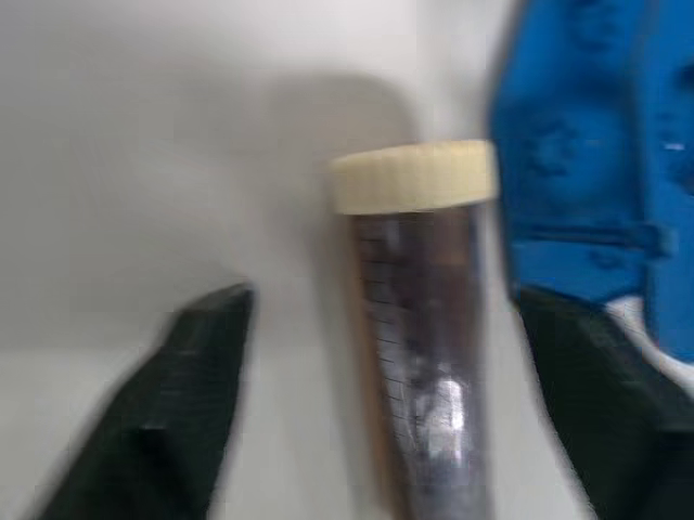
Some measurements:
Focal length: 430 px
- Estimate depth: the tube located at (423, 356). (Unit: cm) Tell me briefly.
- 10 centimeters from the camera.
- Determine the distance from the cream cap located at (414, 177) to the tube located at (423, 356). (Unit: cm) Answer in a sentence.
- I get 4 centimeters.
- For a 3 centimeters opening, is the cream cap located at (414, 177) narrow enough? True or false?
- True
